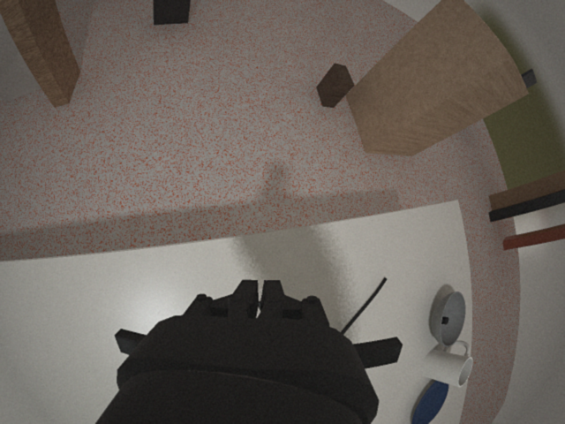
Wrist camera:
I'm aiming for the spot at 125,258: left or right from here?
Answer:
left
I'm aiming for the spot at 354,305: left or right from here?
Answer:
right
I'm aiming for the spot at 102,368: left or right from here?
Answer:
left
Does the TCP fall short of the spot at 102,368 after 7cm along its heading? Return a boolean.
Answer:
false
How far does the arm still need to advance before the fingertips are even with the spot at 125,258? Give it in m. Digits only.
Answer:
0.121
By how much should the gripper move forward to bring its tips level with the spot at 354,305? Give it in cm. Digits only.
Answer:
20.2
